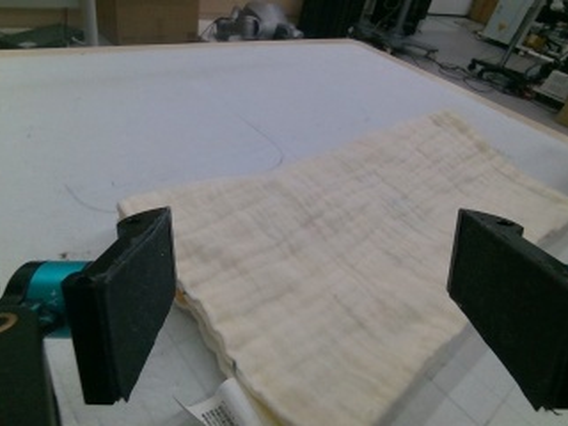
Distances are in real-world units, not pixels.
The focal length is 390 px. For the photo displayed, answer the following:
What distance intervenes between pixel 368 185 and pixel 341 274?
93 mm

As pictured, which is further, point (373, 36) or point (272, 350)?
point (373, 36)

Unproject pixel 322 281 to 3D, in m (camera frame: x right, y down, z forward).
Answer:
(0.019, 0.034, 0.194)

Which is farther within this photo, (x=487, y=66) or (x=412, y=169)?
(x=487, y=66)

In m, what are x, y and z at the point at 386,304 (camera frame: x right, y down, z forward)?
(0.050, 0.045, 0.191)

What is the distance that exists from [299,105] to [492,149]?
0.582ft

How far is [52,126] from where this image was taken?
252mm

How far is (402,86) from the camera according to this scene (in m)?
0.47

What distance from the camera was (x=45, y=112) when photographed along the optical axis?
26.3 cm

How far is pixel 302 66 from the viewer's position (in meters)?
0.45

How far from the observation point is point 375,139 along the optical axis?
0.33 meters

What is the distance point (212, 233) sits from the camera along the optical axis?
0.20 meters

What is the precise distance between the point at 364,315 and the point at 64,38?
233.1 cm

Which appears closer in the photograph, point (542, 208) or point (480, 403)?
point (480, 403)

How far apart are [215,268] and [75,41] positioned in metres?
2.26

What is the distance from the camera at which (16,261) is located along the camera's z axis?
16.6cm

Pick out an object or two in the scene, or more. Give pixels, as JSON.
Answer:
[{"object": "small printed label", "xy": [215, 414]}]

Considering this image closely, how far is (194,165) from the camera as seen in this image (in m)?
0.25
